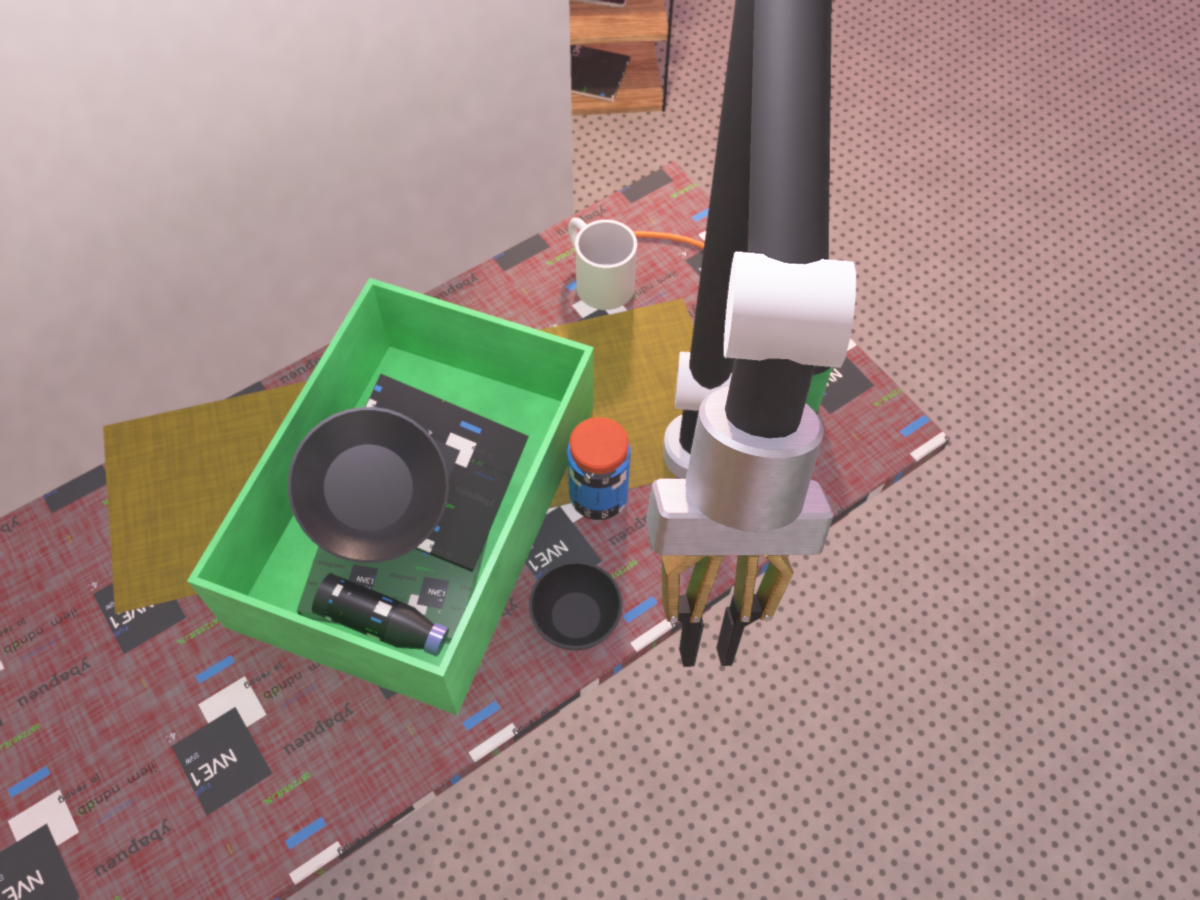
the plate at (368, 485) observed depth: 111 cm
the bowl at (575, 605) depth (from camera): 115 cm
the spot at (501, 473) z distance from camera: 114 cm
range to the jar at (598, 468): 110 cm
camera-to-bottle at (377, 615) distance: 107 cm
